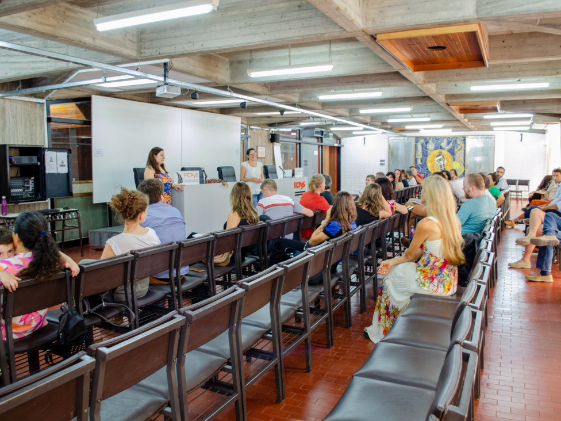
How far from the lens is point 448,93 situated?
8850 millimetres

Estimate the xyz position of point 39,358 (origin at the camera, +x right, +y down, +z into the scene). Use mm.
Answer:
(-1687, 1038, 3147)

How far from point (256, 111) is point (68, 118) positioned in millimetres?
5160

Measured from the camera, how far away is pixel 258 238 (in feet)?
14.7

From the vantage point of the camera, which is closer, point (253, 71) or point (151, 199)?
point (151, 199)

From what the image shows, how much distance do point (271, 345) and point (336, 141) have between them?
60.8 feet

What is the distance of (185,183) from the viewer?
7876mm

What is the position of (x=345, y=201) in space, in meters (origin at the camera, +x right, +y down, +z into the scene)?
(0.59, -0.08, 4.03)

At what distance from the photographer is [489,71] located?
7252mm

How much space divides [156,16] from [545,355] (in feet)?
14.2

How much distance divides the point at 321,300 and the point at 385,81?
482cm

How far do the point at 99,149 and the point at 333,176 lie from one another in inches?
581

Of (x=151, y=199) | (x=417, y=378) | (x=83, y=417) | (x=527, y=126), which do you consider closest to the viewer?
(x=83, y=417)

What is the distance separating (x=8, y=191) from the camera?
6.89m

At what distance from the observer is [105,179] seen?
8.41 m

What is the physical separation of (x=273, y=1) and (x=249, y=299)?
3392 millimetres

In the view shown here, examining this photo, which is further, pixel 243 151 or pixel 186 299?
pixel 243 151

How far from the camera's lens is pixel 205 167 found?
37.0 feet

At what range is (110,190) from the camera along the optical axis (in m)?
8.55

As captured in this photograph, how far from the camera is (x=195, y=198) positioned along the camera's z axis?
794 centimetres

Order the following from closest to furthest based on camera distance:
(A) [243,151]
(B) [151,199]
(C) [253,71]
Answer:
(B) [151,199] < (C) [253,71] < (A) [243,151]

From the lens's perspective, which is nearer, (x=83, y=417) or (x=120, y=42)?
(x=83, y=417)

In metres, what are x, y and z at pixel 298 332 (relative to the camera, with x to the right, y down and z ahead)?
(0.13, 0.86, 3.16)
